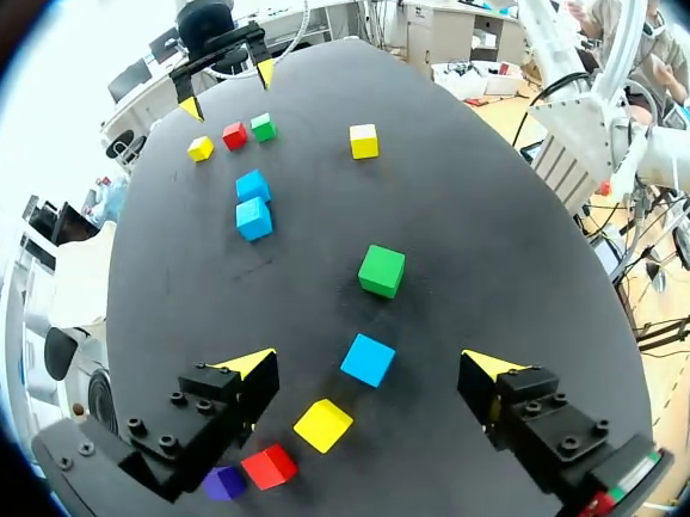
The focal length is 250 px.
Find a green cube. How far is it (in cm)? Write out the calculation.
Pixel: (381, 271)
Edge pixels: (361, 264), (401, 277)
Span in the image = √((401 - 361)² + (277 - 264)²) = 42 px
True span ≈ 3.3 cm
Distance = focal length · true span / span in the image = 250 · 3.3 / 42 = 19.6 cm
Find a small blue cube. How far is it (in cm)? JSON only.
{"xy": [368, 361], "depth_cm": 16.9}
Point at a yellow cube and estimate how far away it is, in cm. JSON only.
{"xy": [325, 423], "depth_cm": 15.1}
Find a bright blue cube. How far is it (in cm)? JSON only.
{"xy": [253, 215], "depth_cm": 23.1}
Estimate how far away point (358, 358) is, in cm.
17.0
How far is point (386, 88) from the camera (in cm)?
36.7
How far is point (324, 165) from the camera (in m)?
0.292
